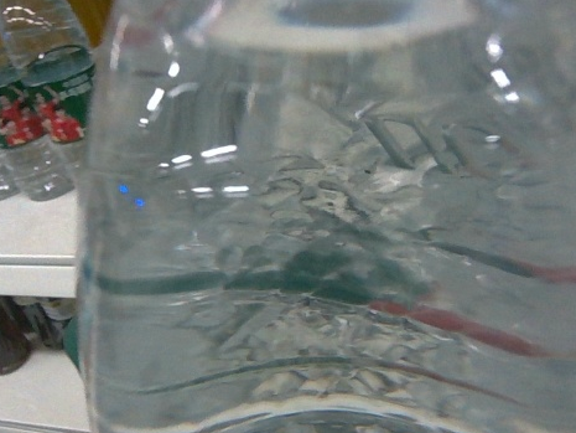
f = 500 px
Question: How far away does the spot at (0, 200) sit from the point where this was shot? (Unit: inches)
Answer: 20.0

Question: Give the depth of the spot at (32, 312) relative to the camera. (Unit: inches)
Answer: 27.2

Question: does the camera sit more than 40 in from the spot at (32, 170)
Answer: no

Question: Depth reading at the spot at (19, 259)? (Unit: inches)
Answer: 16.6

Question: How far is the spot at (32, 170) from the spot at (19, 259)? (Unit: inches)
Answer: 3.8

